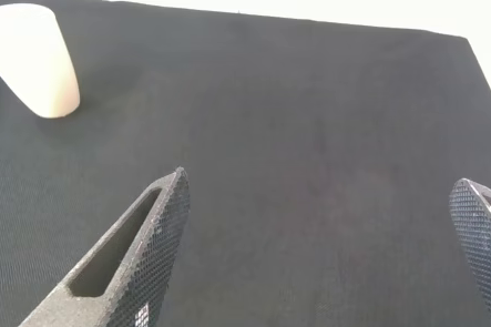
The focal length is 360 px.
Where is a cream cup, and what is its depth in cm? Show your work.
Pixel: (28, 58)
Opposite edges: (2, 79), (61, 35)
Size in pixels = sqrt((61 - 2)^2 + (79 - 35)^2) = 74 px
Physical size ≈ 8.1 cm
Distance = focal length * physical size / size in pixels = 360 * 8.1 / 74 = 39.4 cm
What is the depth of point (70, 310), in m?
0.092
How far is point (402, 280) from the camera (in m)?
0.335
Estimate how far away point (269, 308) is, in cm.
31.2
